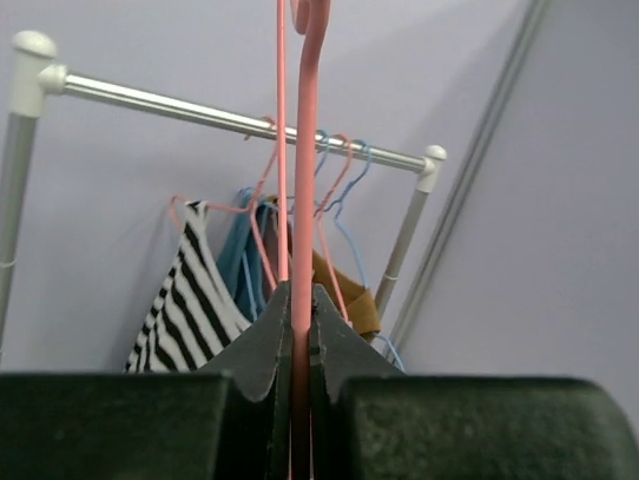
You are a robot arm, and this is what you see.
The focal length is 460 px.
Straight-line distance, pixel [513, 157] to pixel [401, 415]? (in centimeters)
About 101.1 cm, straight-line.
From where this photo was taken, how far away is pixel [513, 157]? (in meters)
Estimated at 0.947 m.
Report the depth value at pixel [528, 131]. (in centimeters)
92.5 cm from the camera.
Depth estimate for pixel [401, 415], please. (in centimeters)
About 3.4 cm.
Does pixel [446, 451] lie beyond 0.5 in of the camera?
Yes
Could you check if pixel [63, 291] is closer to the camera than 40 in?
Yes
